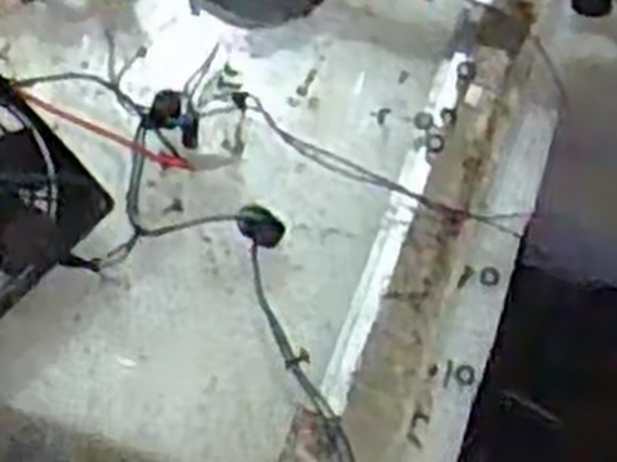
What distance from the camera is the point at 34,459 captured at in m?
0.446

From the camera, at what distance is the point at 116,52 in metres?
0.480

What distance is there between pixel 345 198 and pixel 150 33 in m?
0.107

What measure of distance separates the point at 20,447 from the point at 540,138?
25.1 cm

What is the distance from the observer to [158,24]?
489 millimetres

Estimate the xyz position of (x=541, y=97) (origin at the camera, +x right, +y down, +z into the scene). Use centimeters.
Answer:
(10.1, -5.9, 51.6)

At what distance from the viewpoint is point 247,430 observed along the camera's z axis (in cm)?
45.2

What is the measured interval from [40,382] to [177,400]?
0.053 metres

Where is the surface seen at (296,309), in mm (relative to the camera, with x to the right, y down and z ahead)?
(-5, 30, 467)

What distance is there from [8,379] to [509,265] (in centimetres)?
20.6

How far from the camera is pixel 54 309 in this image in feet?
1.507

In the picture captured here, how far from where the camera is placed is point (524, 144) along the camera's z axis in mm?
512

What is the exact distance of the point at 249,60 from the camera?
1.617 ft

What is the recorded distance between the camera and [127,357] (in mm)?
458

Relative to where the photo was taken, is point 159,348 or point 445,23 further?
point 445,23

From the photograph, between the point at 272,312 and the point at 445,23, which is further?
the point at 445,23

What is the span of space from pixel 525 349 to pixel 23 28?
0.435m

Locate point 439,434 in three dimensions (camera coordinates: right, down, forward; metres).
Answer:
(0.050, 0.079, 0.476)

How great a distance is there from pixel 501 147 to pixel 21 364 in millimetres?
219

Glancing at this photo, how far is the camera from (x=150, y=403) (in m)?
0.454
